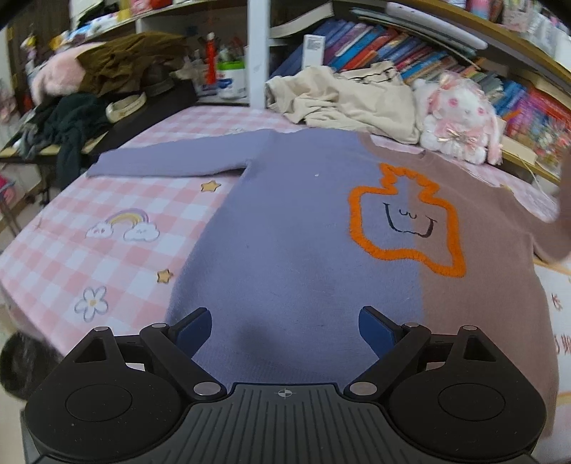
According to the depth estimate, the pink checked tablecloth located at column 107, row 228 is 255 mm from the camera.
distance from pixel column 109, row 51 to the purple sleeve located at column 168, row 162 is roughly 420 mm
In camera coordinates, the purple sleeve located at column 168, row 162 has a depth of 352 mm.
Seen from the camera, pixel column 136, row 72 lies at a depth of 424 mm.
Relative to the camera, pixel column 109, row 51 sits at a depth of 396 mm.
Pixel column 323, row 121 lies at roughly 460 mm from the camera.
